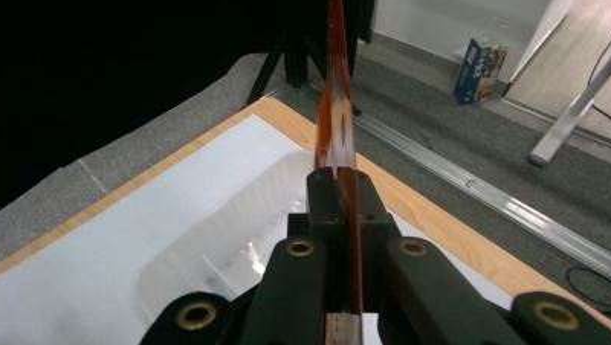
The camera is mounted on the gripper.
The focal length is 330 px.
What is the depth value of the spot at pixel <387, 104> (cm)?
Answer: Around 156.4 centimeters
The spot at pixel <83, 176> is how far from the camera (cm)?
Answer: Around 132.9 centimeters
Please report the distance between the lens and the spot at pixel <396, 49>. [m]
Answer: Around 1.803 meters
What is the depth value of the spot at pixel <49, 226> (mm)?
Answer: Around 1199 millimeters
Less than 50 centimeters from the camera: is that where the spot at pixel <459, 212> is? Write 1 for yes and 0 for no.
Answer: 0
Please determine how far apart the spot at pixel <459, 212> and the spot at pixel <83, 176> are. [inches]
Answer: Around 57.5 inches
